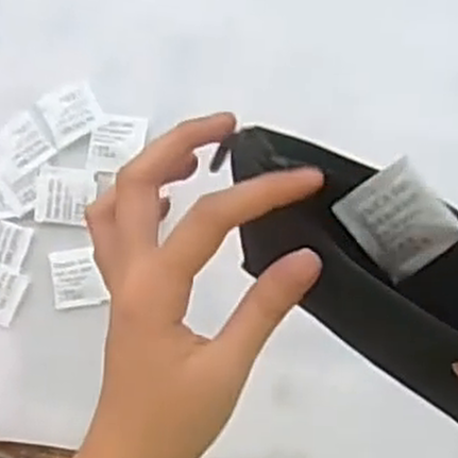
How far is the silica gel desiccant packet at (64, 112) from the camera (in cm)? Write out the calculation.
Edges: (45, 127), (97, 99)
Physical size: about 4.1 cm
Apparent size = sqrt((97 - 45)^2 + (127 - 99)^2) = 59 px
Focal length: about 830 px
Depth = focal length * physical size / apparent size = 830 * 4.1 / 59 = 57.7 cm
